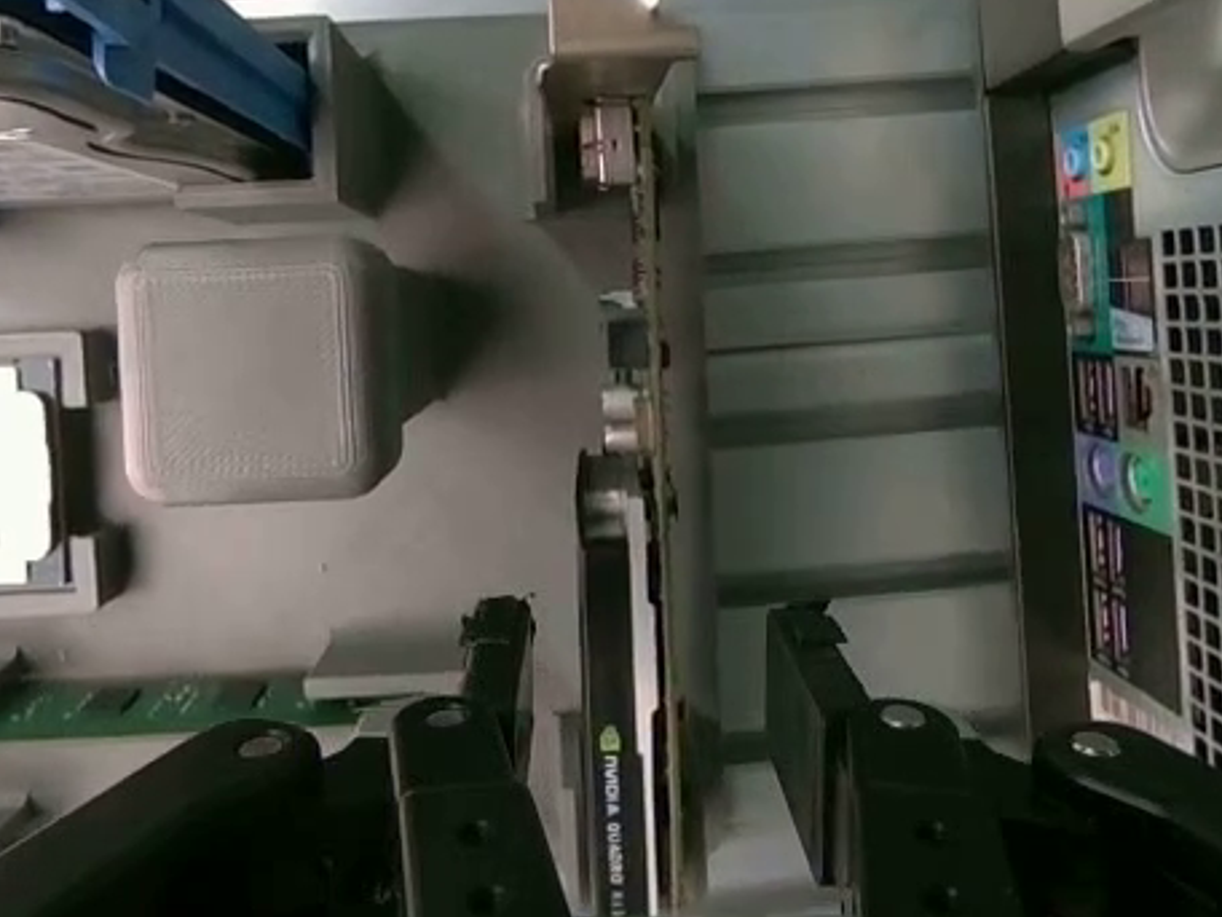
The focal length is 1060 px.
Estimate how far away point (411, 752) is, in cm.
10.0
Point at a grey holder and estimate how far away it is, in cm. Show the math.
Position in the image: (277, 357)
Edges: (275, 239), (286, 498)
Apparent size = sqrt((286 - 275)**2 + (498 - 239)**2) = 259 px
Physical size ~ 2.9 cm
Distance from the camera = focal length * physical size / apparent size = 1060 * 2.9 / 259 = 11.9 cm
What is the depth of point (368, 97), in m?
0.24
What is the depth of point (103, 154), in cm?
17.1
